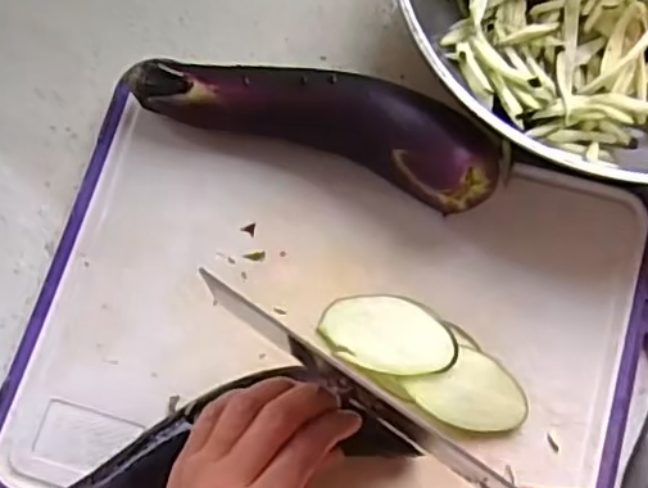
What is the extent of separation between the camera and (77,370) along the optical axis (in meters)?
0.475

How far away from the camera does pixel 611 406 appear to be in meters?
0.467

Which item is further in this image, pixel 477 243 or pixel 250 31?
pixel 250 31

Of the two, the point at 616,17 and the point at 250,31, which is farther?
the point at 250,31

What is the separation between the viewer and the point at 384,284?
489mm

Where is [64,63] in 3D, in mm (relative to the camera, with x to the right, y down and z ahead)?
(-186, -129, 552)

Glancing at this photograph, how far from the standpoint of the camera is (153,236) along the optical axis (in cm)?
49.8

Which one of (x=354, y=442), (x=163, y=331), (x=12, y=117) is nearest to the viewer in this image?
(x=354, y=442)

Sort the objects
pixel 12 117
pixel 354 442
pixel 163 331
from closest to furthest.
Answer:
pixel 354 442, pixel 163 331, pixel 12 117

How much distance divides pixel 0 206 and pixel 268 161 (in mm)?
188

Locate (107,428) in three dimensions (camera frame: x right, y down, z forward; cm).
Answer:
(-13.4, 11.4, 46.5)

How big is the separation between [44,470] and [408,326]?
241mm

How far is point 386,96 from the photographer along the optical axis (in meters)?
0.470

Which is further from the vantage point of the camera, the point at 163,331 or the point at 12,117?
the point at 12,117

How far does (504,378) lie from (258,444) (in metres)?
0.166

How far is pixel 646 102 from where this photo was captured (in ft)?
1.609

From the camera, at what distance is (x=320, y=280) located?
19.38 inches

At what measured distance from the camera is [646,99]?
508 mm

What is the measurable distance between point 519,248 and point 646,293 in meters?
0.084

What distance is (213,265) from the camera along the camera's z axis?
491 millimetres

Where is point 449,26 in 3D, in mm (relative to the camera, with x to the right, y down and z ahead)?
(85, -147, 524)

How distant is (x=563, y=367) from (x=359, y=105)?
0.205 metres

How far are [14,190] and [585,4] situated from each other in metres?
0.400
